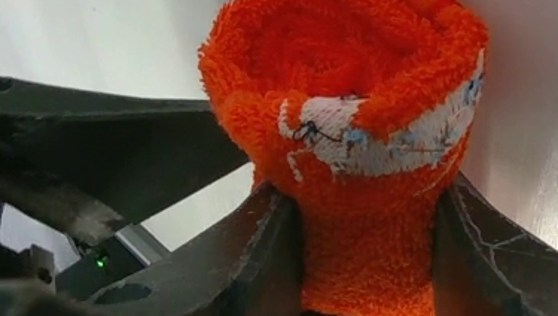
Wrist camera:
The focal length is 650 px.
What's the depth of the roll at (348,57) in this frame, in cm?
about 13 cm
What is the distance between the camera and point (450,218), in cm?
about 11 cm
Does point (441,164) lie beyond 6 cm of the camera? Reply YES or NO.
YES
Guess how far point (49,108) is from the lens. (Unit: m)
about 0.18 m
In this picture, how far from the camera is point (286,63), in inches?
about 5 in
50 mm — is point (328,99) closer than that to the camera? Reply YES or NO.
NO
